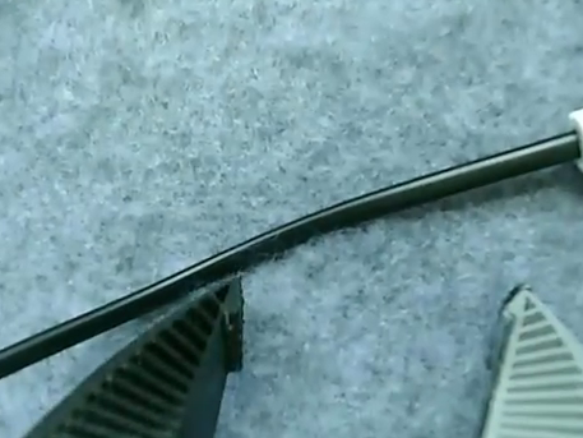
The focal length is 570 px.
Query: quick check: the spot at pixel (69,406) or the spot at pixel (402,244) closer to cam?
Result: spot at pixel (69,406)
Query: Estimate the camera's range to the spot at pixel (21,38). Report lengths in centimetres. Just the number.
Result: 13.3
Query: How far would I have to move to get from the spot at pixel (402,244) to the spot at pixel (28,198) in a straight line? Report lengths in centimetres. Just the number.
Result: 8.6
